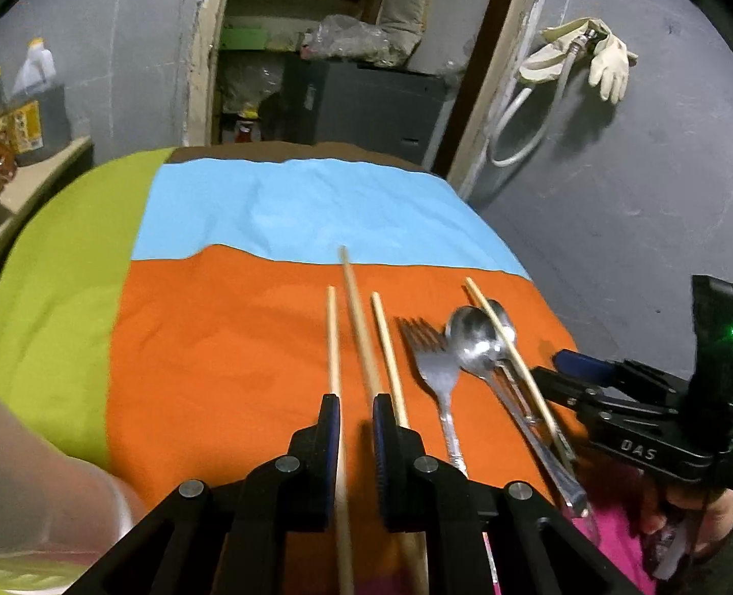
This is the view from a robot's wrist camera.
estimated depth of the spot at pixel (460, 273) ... 0.248m
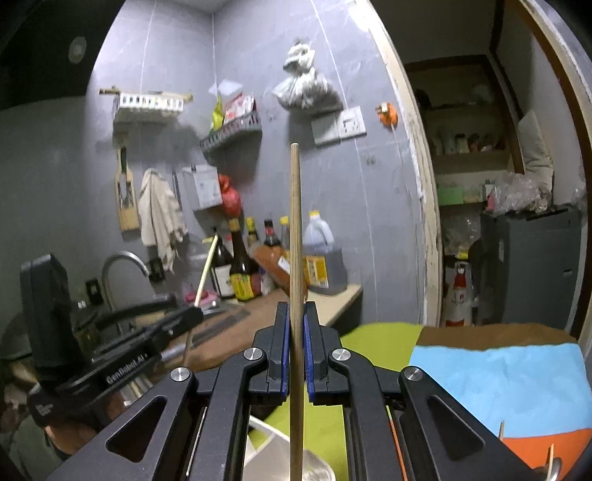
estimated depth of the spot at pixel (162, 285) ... 0.697m
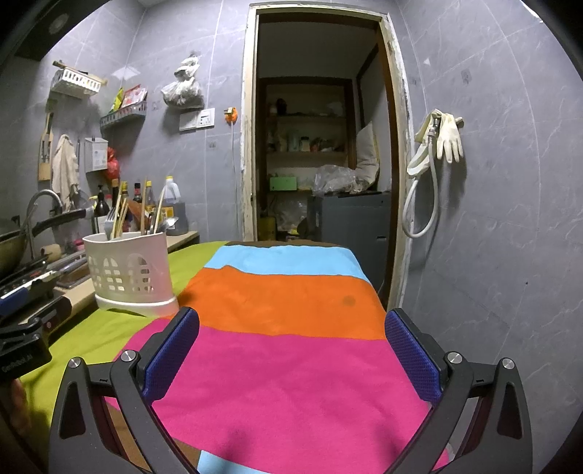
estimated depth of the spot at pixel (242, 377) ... 0.191m
